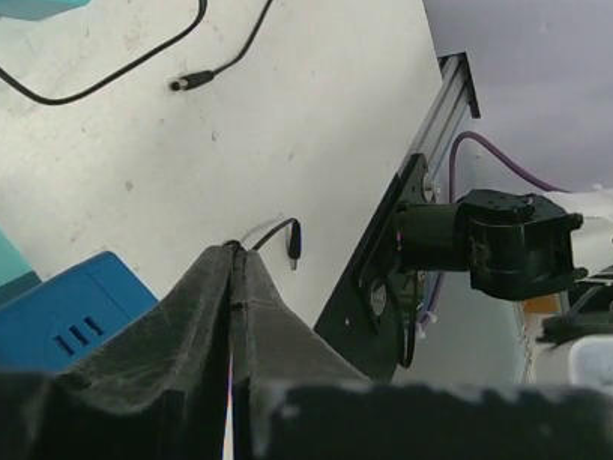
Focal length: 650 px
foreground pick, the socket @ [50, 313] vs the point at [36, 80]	The socket @ [50, 313]
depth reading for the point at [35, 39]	27.4cm
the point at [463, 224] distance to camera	57.2cm
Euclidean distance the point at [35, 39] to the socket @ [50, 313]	21.5cm
